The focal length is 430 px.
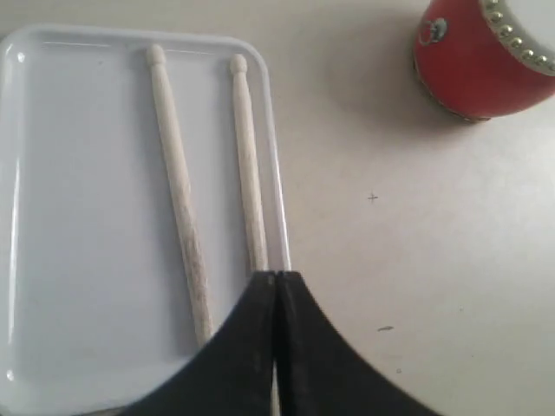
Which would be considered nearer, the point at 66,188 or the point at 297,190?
the point at 66,188

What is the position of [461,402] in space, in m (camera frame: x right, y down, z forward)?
(0.145, 0.167, 0.337)

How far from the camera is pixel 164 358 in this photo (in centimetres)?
28.2

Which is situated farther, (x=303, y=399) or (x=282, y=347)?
(x=282, y=347)

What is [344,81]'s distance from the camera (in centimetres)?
38.7

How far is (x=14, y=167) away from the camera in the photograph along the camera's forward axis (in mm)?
283

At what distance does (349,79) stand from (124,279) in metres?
0.25

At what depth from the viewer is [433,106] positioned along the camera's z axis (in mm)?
410

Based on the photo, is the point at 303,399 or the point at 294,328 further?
the point at 294,328

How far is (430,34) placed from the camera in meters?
0.36

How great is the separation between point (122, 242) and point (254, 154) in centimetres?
11.6

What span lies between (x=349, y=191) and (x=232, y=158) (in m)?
0.10

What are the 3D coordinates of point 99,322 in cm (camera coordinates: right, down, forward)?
(-11.3, 8.6, 27.6)

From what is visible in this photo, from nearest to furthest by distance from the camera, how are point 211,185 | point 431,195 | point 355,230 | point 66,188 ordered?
point 66,188
point 211,185
point 355,230
point 431,195

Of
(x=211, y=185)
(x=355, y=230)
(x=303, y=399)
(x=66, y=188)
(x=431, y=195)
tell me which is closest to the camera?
(x=303, y=399)

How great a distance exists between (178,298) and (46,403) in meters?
0.09

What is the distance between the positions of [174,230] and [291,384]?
24.5 cm

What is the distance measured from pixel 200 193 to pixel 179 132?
50mm

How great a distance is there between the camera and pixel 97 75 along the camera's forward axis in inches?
12.46

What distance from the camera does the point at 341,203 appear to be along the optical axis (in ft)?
1.16

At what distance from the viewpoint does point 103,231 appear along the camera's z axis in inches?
11.44

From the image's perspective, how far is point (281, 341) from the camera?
0.313 ft

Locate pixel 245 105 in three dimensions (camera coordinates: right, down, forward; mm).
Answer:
(-24, -67, 341)
